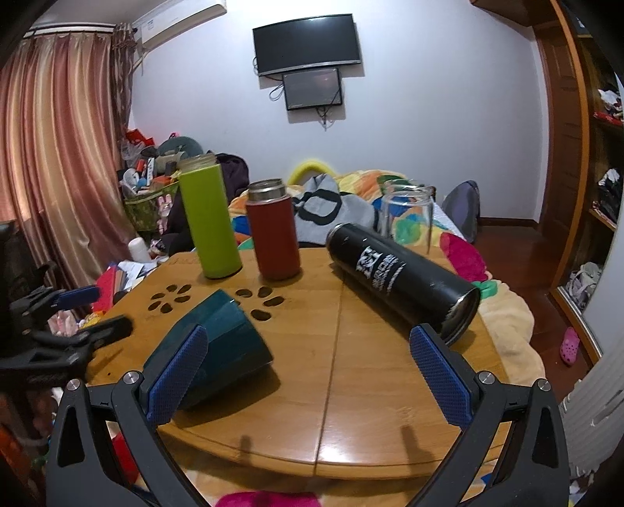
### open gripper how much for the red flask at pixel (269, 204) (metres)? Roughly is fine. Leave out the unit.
0.06

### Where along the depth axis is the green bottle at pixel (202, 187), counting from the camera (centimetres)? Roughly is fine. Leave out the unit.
29

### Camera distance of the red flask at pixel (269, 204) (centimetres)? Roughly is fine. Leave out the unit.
27

